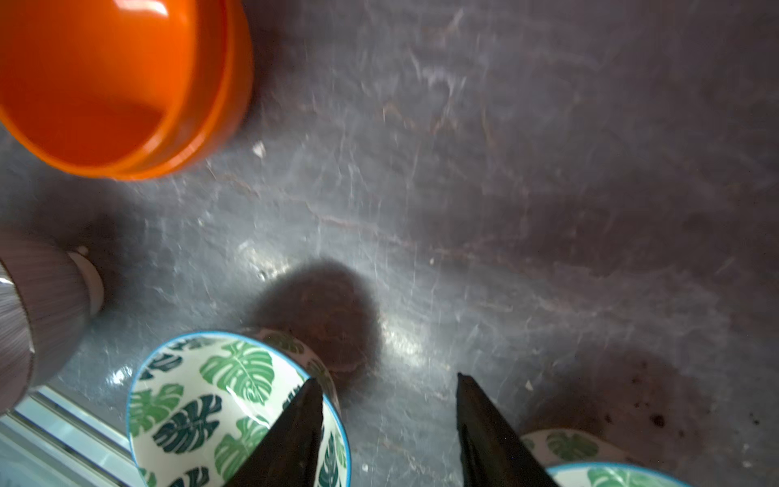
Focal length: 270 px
**how far forward must the claw go to be level with the round orange bowl at x=125, y=78
Tell me briefly.**
Still 107 millimetres.

**how far forward must the claw go to be level with the leaf bowl at x=215, y=384
Tell me briefly.**
Still 54 millimetres.

**How far must I translate sideways so my jaws align with the leaf bowl at x=215, y=384? Tell me briefly.**
109 millimetres to the left to line up with the leaf bowl at x=215, y=384.

**Left or right of the claw is the round orange bowl at x=125, y=78? Tell me briefly.**
Confirmed: left.

